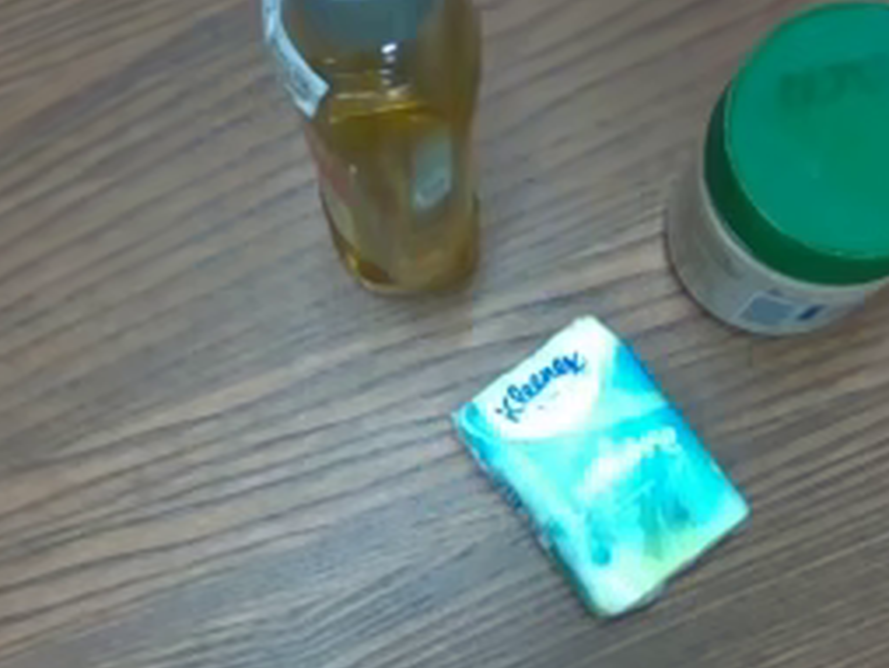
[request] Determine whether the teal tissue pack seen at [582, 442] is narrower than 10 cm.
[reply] Yes.
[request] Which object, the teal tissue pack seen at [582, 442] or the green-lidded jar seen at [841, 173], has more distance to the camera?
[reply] teal tissue pack
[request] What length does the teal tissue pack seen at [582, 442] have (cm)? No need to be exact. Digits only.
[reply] 7
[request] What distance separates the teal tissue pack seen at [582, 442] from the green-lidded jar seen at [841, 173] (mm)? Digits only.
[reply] 98
